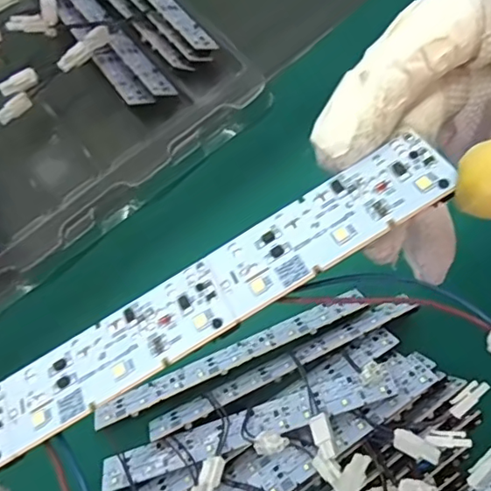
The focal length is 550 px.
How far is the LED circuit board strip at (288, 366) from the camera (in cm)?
35.7
